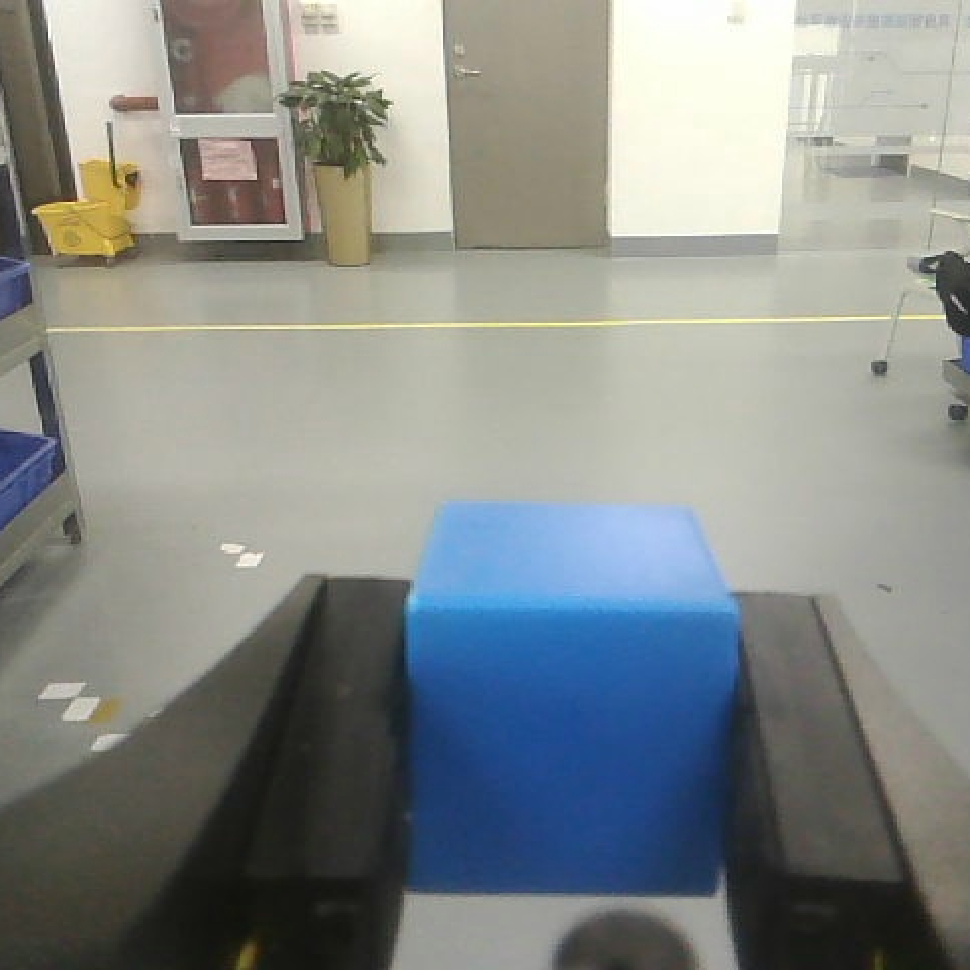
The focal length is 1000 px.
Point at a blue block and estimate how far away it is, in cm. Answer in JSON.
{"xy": [574, 627], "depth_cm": 9.4}
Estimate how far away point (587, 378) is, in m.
3.35
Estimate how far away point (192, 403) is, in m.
3.17
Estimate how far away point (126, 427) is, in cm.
298.9
